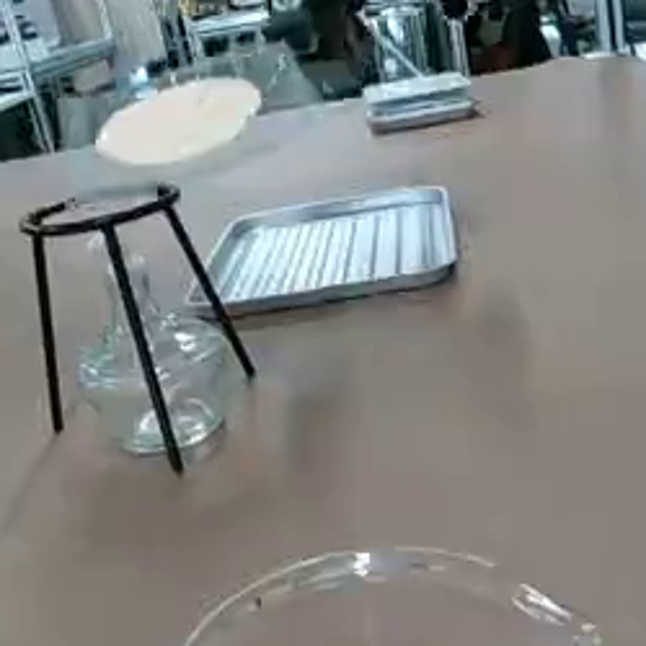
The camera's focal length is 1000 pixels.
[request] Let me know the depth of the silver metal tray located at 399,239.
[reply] 31.3 inches
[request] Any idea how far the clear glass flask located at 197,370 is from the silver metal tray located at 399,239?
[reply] 12.2 inches
